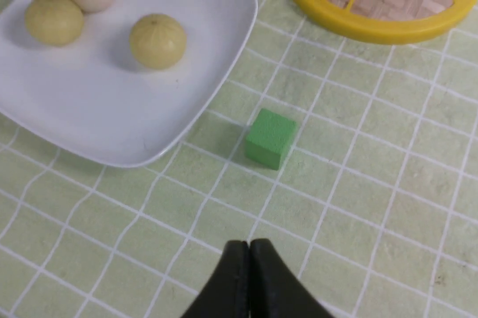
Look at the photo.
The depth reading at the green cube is 34.0cm.
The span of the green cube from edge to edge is 3.7cm.
